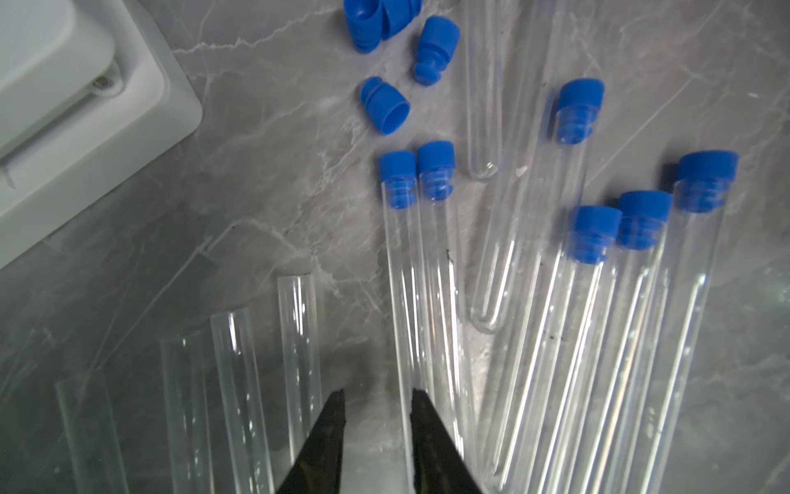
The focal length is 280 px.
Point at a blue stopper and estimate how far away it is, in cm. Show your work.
Position in the image: (440, 36)
Opposite edges: (418, 46), (452, 57)
Apparent size = √((452 − 418)² + (57 − 46)²) = 36 px
Actual size ≈ 1.5 cm
Depth = focal length × actual size ÷ apparent size = 280 × 1.5 ÷ 36 = 11.7 cm
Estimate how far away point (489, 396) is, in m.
0.12
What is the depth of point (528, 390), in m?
0.12
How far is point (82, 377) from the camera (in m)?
0.13
